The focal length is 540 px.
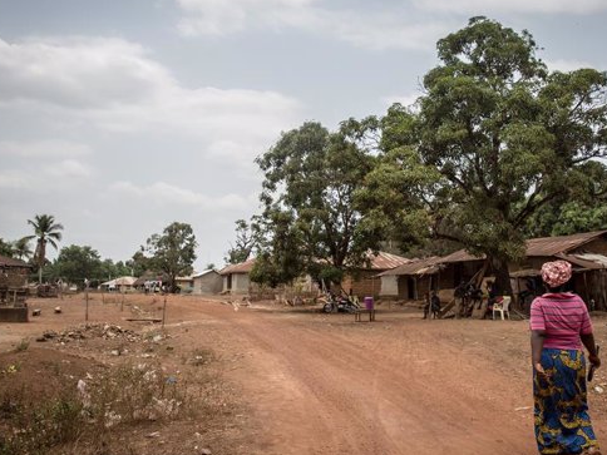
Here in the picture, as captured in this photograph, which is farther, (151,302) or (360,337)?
(151,302)

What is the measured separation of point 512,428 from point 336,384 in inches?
134

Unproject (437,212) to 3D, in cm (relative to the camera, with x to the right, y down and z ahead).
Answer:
(556, -63, 2201)

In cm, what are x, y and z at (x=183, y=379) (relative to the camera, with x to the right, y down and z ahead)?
(-201, 257, 931)

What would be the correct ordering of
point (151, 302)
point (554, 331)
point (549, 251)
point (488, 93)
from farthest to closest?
1. point (151, 302)
2. point (549, 251)
3. point (488, 93)
4. point (554, 331)

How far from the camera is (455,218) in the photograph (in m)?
21.3

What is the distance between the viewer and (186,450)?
548 cm

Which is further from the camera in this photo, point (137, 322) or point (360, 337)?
point (137, 322)

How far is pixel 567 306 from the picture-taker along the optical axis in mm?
4552

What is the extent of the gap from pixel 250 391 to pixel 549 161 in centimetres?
1541

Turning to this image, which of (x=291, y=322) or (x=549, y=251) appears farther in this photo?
(x=549, y=251)

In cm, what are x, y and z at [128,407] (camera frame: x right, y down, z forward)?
(-216, 225, 691)

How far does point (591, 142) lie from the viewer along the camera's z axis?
20921 millimetres

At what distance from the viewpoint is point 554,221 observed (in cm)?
3840

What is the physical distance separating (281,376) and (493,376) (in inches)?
147

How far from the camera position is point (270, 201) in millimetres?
32056

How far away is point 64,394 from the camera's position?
776 cm

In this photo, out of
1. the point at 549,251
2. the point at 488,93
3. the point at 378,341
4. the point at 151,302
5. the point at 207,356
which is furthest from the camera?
the point at 151,302

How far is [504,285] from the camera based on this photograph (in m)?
22.5

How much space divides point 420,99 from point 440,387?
16644mm

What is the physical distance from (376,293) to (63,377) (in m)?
37.0

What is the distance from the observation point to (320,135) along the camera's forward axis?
3025 centimetres

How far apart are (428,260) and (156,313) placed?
20.3 m
